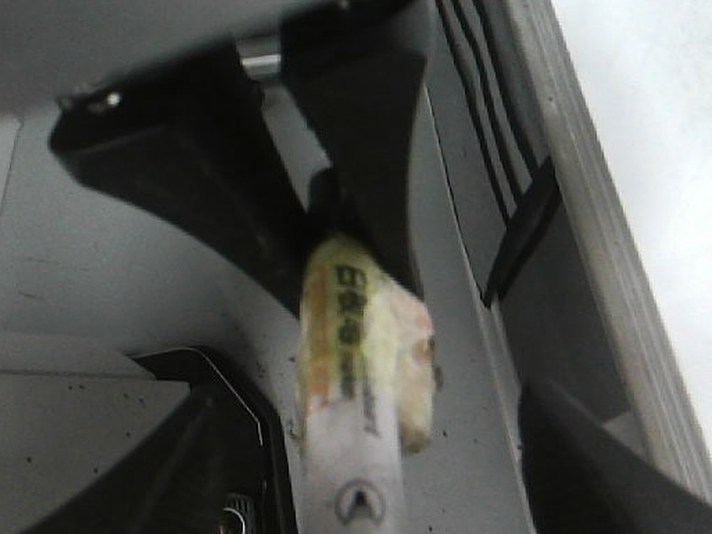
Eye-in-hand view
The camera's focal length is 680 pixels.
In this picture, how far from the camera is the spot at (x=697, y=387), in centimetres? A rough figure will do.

23

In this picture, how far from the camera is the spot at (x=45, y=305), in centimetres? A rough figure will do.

114

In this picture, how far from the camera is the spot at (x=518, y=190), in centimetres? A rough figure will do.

45

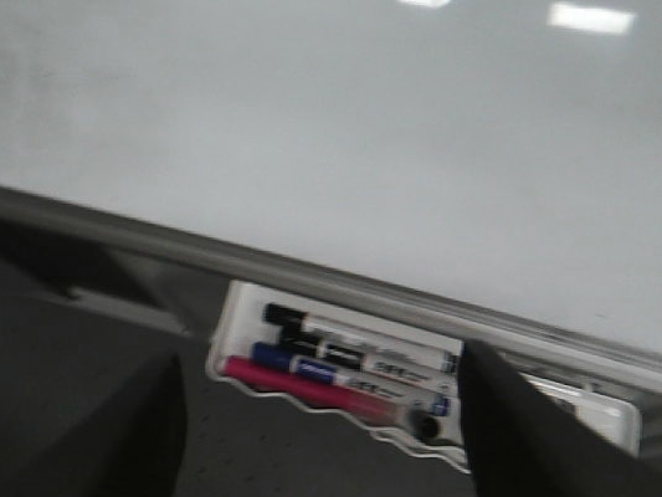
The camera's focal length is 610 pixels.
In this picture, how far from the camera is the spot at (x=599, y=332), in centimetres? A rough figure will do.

28

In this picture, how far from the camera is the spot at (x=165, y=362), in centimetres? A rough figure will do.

10

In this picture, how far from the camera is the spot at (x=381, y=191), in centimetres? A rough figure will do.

27

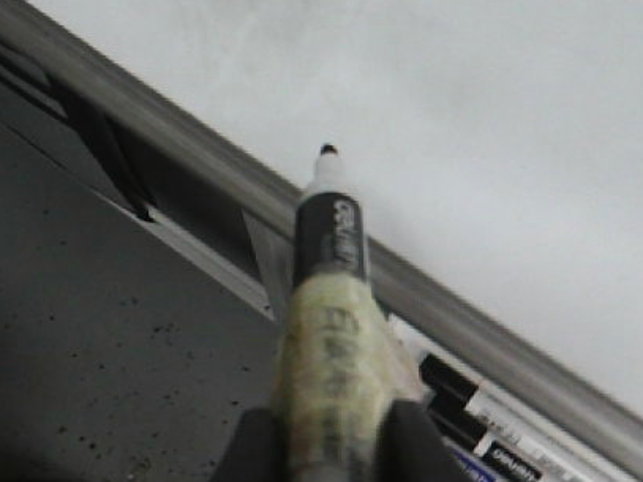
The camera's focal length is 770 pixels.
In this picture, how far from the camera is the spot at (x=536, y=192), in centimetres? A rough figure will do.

23

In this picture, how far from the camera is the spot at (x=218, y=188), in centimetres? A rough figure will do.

28

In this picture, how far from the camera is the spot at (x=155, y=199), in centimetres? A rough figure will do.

65

